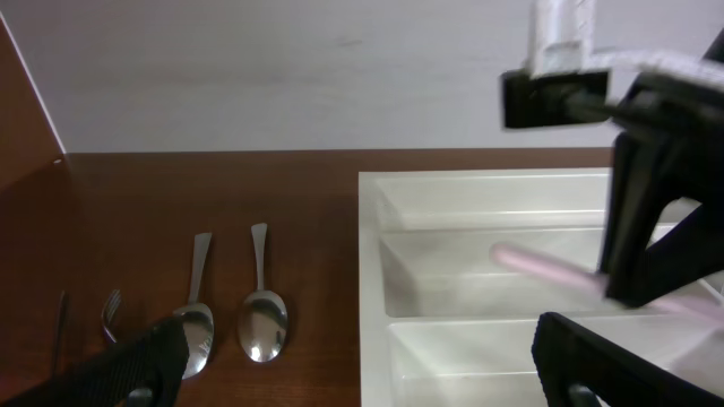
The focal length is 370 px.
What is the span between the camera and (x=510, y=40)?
1.768 feet

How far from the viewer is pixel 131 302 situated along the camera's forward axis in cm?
33.9

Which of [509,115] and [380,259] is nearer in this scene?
[509,115]

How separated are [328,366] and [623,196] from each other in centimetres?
22.3

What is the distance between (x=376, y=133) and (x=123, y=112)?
424 millimetres

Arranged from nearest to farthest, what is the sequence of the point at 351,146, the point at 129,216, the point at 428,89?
the point at 129,216
the point at 428,89
the point at 351,146

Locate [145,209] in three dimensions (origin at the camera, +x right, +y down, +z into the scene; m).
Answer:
(-0.289, 0.007, 0.483)

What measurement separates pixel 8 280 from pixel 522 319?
0.484 metres

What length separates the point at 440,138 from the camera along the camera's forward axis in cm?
61.7

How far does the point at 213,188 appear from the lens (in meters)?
0.527

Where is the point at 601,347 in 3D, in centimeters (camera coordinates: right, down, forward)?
(4.7, 2.8, 7.2)

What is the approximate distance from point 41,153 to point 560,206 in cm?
79.5

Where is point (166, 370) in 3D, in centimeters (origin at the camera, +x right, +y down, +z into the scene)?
(-4.7, 3.9, 8.6)

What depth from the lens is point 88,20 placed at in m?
0.543

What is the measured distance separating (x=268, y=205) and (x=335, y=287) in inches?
7.20

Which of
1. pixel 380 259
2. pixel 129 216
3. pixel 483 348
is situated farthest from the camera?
pixel 129 216

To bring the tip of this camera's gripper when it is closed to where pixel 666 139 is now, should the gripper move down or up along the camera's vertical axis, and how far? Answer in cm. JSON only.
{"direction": "up", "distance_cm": 5.9}

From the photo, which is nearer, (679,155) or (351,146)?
(679,155)

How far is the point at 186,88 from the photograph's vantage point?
588mm

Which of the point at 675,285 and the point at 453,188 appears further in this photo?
the point at 453,188

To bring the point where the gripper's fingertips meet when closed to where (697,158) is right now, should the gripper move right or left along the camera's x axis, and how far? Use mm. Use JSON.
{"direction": "right", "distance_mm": 127}

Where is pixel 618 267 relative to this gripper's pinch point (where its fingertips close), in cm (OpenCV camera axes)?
(12.5, -0.3, 8.2)

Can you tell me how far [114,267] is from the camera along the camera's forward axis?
0.383 meters

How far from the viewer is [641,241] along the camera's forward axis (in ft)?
0.549

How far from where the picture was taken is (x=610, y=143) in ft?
1.997

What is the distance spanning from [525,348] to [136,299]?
0.340 metres

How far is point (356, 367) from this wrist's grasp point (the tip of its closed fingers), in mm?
202
